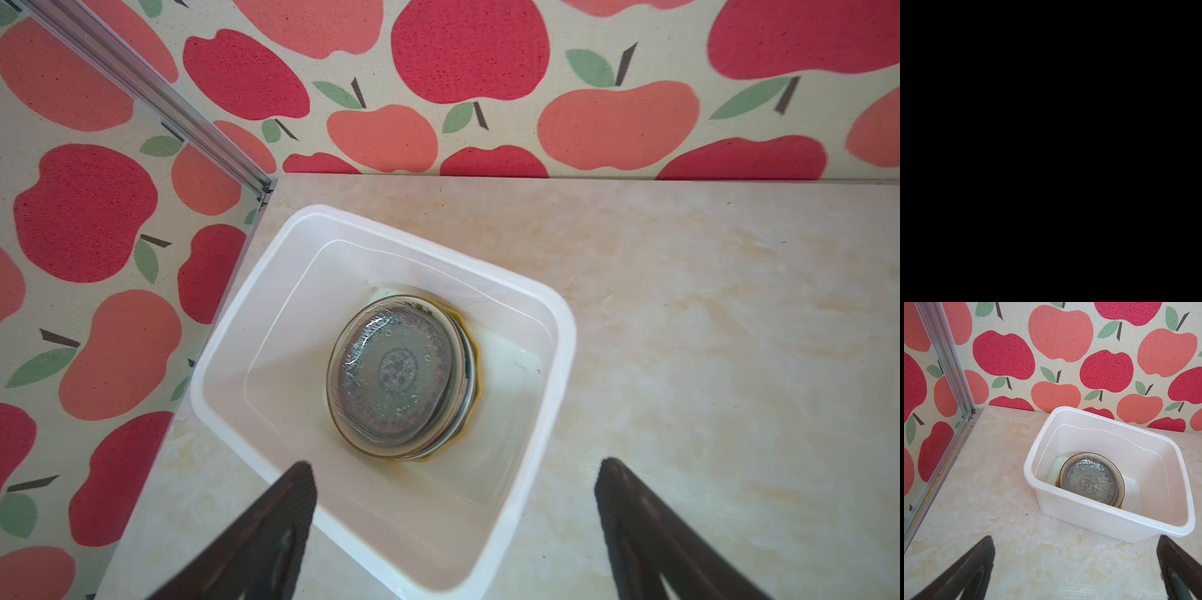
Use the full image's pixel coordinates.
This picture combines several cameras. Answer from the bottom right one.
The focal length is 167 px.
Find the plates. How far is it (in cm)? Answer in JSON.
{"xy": [1090, 479], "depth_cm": 47.1}
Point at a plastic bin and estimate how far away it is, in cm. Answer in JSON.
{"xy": [1098, 521], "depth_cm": 35.4}
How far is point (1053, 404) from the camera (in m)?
0.663
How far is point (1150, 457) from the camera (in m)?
0.468
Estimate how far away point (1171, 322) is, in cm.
48.6
